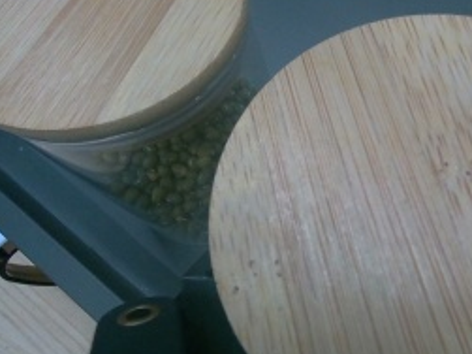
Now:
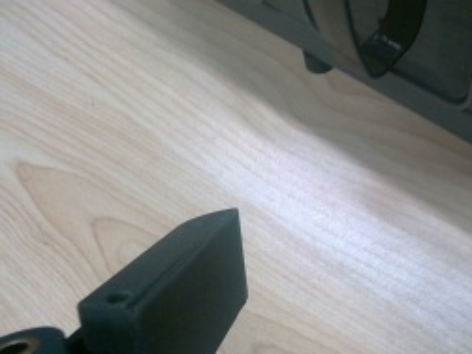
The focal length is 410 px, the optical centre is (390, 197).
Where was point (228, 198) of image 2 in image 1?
out of view
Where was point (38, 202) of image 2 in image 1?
out of view
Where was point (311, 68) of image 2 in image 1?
hidden
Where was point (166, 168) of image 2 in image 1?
out of view
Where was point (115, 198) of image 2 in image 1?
out of view
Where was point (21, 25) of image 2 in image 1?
out of view
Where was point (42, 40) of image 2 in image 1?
out of view
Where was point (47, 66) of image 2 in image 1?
out of view
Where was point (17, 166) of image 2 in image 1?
out of view
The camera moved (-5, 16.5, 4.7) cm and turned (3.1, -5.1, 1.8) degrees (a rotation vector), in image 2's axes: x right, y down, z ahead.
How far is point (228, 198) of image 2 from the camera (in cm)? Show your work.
Match in image 1: out of view, so can't triangulate
Estimated depth ≈ 18.4 cm
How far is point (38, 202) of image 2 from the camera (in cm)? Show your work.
Match in image 1: out of view, so can't triangulate
Estimated depth ≈ 18.8 cm
